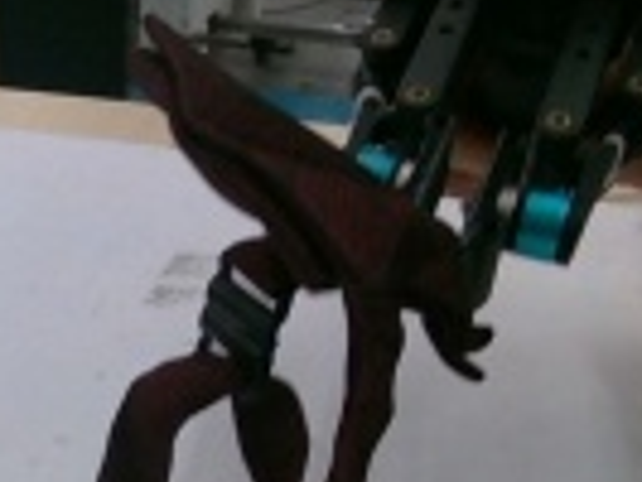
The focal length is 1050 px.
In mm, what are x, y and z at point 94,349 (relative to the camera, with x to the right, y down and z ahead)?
(-91, 43, 413)

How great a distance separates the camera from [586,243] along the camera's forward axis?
21.53 inches

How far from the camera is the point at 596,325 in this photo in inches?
18.76

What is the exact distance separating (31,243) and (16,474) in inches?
6.63

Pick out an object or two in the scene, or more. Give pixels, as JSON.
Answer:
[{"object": "bow tie", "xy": [306, 224]}]

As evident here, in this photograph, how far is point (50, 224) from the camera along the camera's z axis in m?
0.503

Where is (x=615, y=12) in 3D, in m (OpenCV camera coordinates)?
(0.069, -0.055, 0.288)

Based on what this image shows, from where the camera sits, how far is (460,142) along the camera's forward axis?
12.66 inches

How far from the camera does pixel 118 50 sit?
2182 millimetres

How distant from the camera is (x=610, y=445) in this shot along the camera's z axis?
1.316 feet

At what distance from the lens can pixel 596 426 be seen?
412 mm

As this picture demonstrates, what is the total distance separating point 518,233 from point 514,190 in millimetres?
10

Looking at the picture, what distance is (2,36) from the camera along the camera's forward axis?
222.8 centimetres
